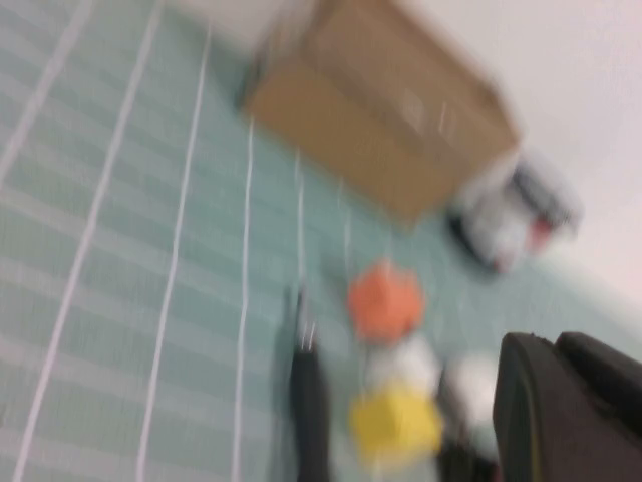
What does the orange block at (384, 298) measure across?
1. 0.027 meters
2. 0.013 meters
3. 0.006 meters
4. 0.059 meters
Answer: 4
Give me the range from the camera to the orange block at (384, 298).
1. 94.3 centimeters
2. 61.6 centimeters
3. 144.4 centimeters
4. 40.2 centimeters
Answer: 4
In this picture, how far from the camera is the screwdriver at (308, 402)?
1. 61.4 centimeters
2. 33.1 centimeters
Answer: 2
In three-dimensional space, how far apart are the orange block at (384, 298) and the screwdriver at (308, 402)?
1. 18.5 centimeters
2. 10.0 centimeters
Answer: 2
